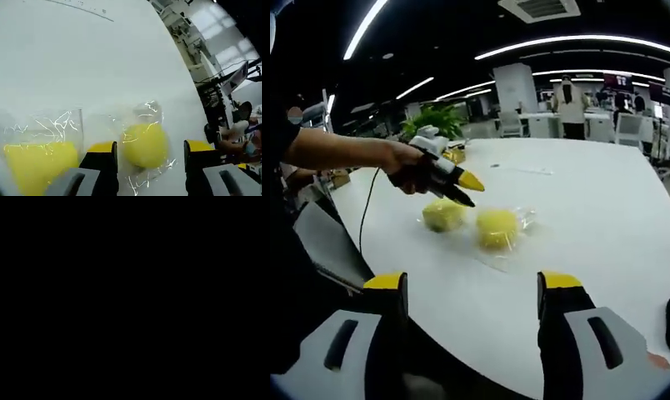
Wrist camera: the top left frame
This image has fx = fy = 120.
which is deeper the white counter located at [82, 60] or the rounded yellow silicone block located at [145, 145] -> The white counter.
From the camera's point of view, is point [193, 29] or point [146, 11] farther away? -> Point [193, 29].
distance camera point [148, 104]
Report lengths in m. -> Approx. 0.261 m.
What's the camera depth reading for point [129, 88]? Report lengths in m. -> Approx. 0.240 m.
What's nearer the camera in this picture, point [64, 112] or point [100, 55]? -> Point [64, 112].
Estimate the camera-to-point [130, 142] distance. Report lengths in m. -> Approx. 0.154 m.
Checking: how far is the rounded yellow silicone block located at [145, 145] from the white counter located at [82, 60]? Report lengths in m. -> Approx. 0.174 m.
